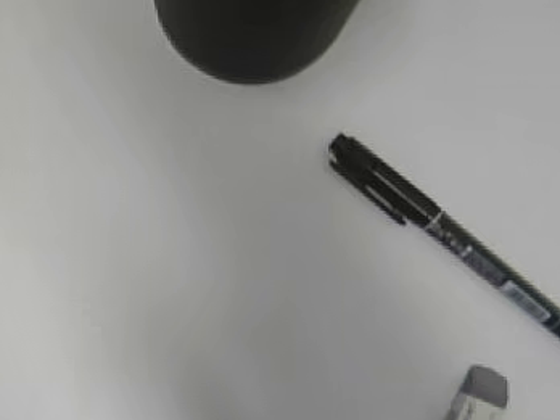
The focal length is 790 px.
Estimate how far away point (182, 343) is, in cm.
31.4
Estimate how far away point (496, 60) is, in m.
0.307
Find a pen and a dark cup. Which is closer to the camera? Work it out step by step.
Pen: pixel (351, 160), depth ≈ 30.2 cm
Dark cup: pixel (243, 26), depth ≈ 24.9 cm
Comparison: 24.9 < 30.2
Closer: dark cup
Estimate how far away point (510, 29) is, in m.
0.306
